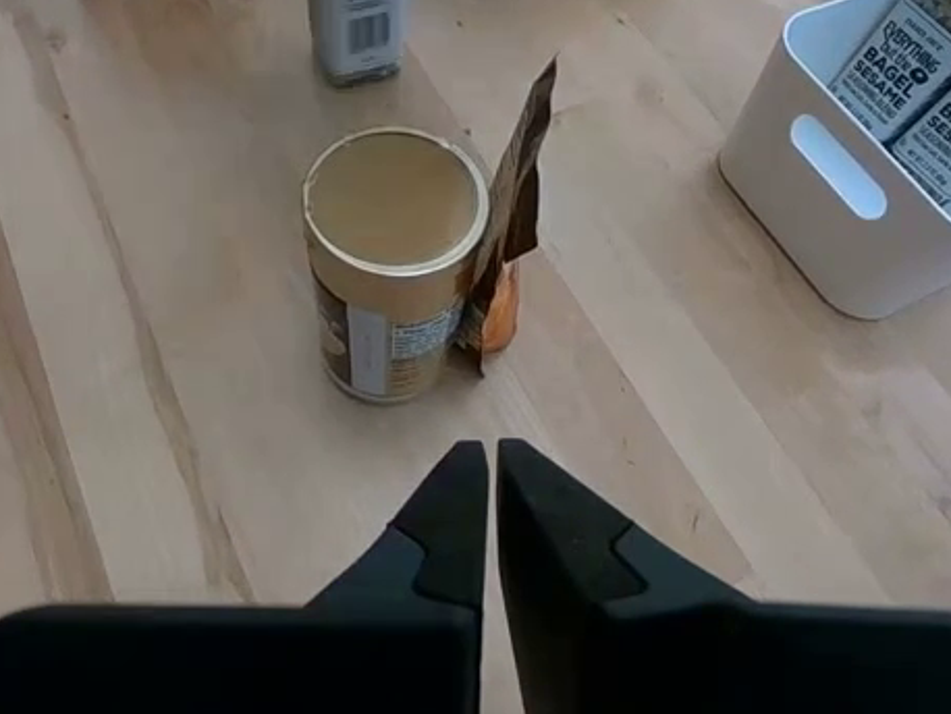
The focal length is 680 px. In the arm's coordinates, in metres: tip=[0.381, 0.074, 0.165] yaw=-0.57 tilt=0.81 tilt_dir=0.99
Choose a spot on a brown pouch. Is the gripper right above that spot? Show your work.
Brown pouch: pixel (513, 202)
Where the gripper would land: (445, 586)
Error right in the image ≈ 0.019 m
Error up in the image ≈ 0.102 m
Image right, in the arm's axes = (cos(yaw), sin(yaw)) = (cos(-0.57), sin(-0.57)) = (0.842, -0.540)
Image up, in the arm's axes = (-sin(yaw), cos(yaw)) = (0.540, 0.842)
Move = error right × image right + error up × image up = 0.019 × (0.842, -0.540) + 0.102 × (0.540, 0.842) = (0.071, 0.076) m
New position = tip + move = (0.381, 0.074) + (0.071, 0.076) = (0.452, 0.150) m
Length of the move = √(0.071² + 0.076²) = 0.104 m
Lined up (within 0.02 m)? 0.104 ≥ 0.02, so no
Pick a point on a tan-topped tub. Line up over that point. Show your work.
Tan-topped tub: pixel (395, 252)
Where the gripper would land: (445, 586)
Error right in the image ≈ -0.018 m
Error up in the image ≈ 0.084 m
Image right, in the arm's axes = (cos(yaw), sin(yaw)) = (cos(-0.57), sin(-0.57)) = (0.842, -0.540)
Image up, in the arm's axes = (-sin(yaw), cos(yaw)) = (0.540, 0.842)
Move = error right × image right + error up × image up = -0.018 × (0.842, -0.540) + 0.084 × (0.540, 0.842) = (0.030, 0.080) m
New position = tip + move = (0.381, 0.074) + (0.030, 0.080) = (0.411, 0.154) m
Length of the move = √(0.030² + 0.080²) = 0.085 m
Already lined up (within 0.02 m)? 0.085 ≥ 0.02, so no
